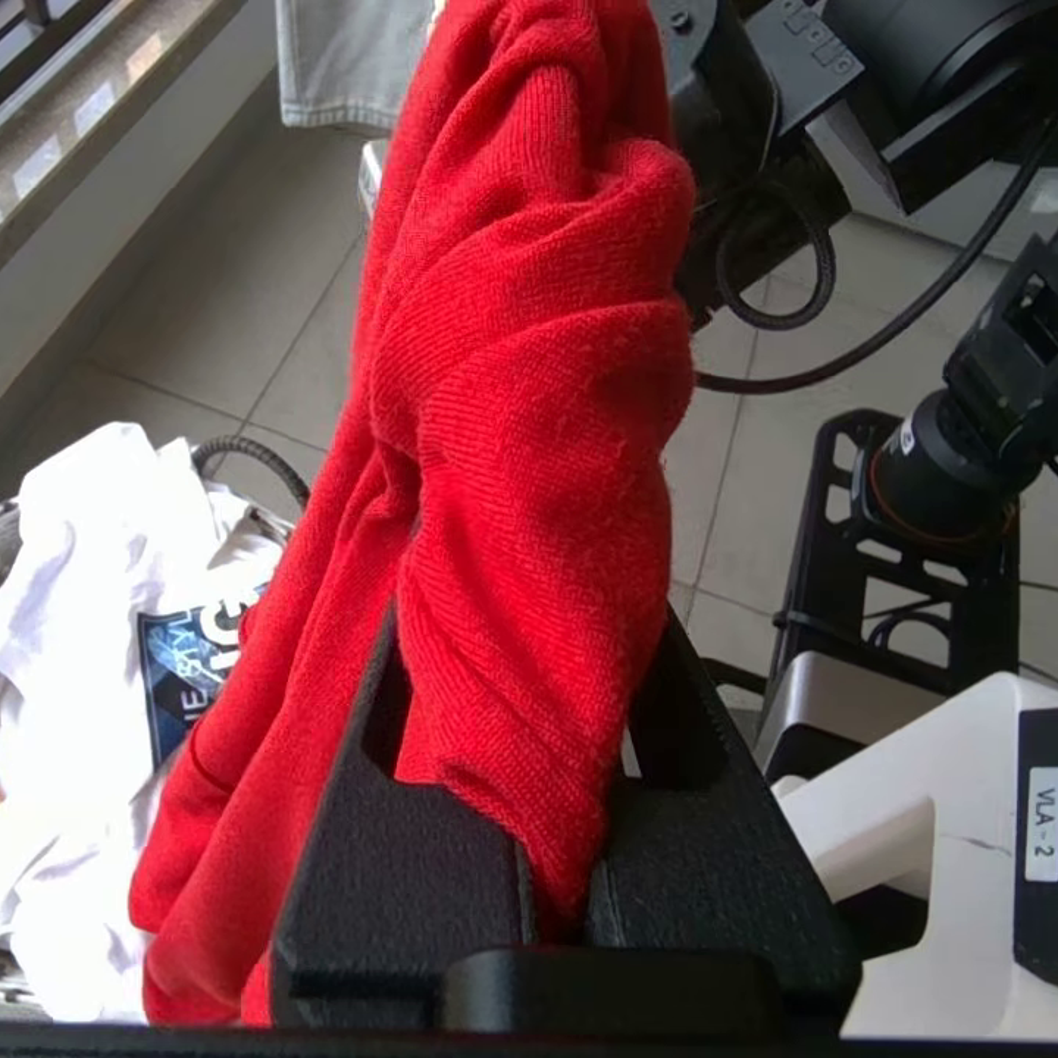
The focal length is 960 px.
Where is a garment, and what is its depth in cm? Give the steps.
Location: (106, 629)
Edge pixels: (12, 953), (163, 446)
Size in pixels = √((163 − 12)² + (953 − 446)²) = 529 px
Physical size ≈ 37.3 cm
Distance from the camera = focal length × physical size ÷ size in pixels = 960 × 37.3 ÷ 529 = 67.7 cm
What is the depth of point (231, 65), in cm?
135.6
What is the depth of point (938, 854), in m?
0.363
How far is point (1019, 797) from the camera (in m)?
0.326
